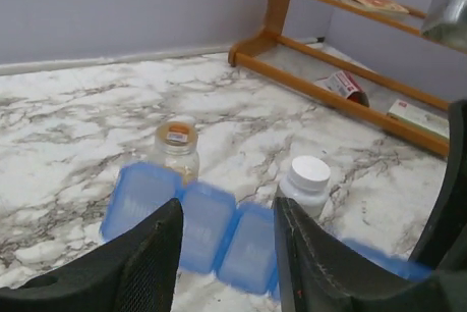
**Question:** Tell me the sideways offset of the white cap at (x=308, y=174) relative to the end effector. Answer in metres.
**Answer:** 0.065 to the right

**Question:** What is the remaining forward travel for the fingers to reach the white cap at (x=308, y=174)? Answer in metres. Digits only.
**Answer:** 0.143

